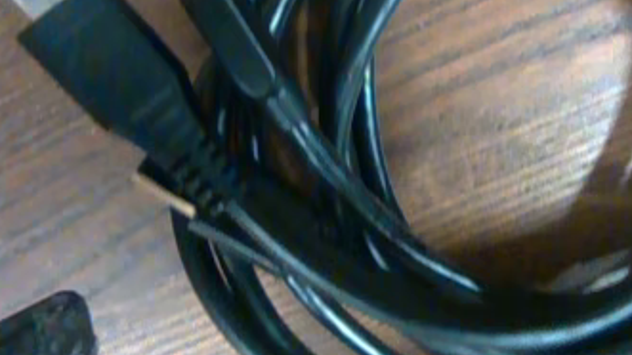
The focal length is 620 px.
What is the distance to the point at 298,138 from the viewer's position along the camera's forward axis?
0.112 m

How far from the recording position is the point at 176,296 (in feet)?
0.477

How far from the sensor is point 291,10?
4.74 inches

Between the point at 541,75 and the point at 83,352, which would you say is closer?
the point at 83,352

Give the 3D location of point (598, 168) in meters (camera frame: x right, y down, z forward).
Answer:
(0.064, -0.002, 0.134)

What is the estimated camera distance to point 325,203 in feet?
0.405

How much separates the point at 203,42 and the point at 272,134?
0.024m

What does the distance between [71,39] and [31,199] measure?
0.053 meters

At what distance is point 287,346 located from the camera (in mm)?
132

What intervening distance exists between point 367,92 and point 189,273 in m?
0.049

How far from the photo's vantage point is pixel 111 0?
99 millimetres

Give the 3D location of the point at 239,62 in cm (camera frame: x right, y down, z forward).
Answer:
(-1.3, -1.9, 10.5)

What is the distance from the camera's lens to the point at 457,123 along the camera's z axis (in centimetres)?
13.3

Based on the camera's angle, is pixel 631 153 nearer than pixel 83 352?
No

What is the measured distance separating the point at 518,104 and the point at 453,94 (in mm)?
15

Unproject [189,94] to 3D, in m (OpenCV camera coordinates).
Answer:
(-0.021, -0.014, 0.107)

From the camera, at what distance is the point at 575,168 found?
13.4 cm

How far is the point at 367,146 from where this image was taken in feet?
0.410

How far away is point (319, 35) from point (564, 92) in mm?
55

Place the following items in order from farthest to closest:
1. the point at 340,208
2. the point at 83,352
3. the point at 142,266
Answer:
the point at 142,266 > the point at 340,208 > the point at 83,352

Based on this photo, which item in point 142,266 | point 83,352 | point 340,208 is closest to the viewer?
point 83,352

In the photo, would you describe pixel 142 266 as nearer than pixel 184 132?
No

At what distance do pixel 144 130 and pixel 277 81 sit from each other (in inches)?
0.90
